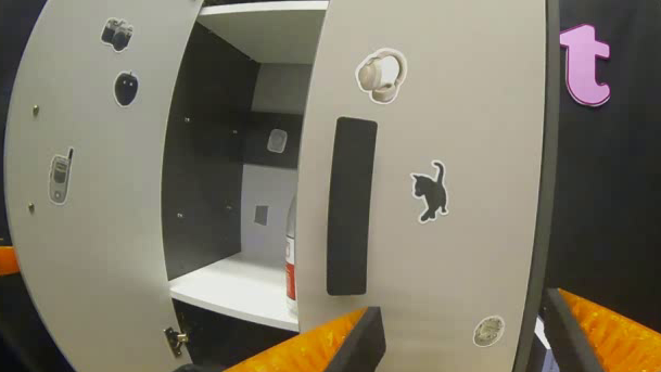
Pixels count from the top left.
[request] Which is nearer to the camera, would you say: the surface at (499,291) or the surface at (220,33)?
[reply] surface at (499,291)
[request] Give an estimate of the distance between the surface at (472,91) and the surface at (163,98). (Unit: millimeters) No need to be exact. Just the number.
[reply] 414
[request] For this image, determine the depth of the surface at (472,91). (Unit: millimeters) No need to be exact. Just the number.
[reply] 338
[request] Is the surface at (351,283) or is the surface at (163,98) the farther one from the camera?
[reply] surface at (163,98)
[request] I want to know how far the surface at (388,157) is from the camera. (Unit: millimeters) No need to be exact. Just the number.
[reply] 351
